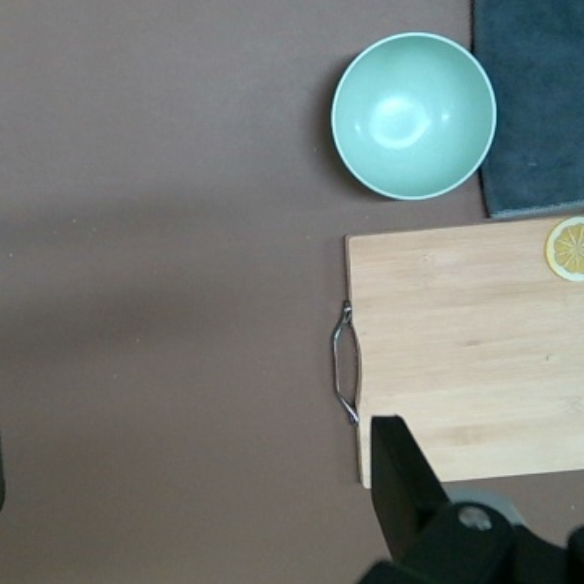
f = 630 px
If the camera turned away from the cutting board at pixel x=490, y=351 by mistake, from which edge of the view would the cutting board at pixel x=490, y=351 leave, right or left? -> right
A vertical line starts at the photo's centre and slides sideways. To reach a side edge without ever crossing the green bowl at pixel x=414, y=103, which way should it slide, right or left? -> left
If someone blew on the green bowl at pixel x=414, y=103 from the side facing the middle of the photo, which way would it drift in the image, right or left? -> right
